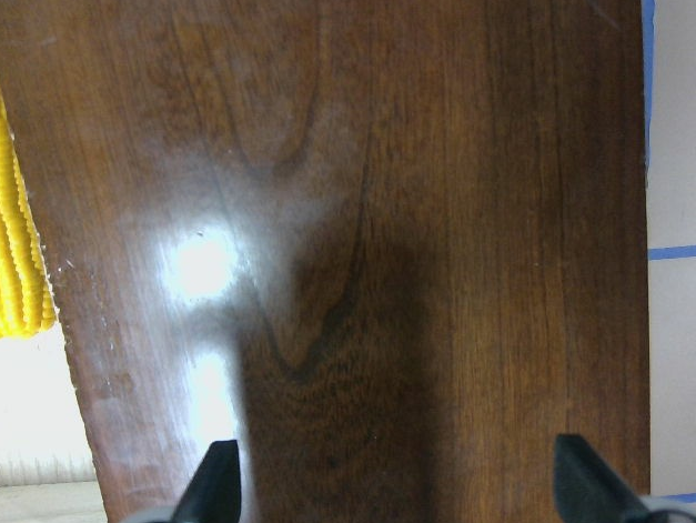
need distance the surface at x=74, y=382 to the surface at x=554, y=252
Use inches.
7.9
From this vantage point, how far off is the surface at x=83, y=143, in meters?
0.190
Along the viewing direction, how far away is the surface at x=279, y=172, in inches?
7.6
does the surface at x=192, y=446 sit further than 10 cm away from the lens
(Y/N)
Y
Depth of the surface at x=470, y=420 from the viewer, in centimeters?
22.1
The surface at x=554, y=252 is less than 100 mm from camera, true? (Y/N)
N
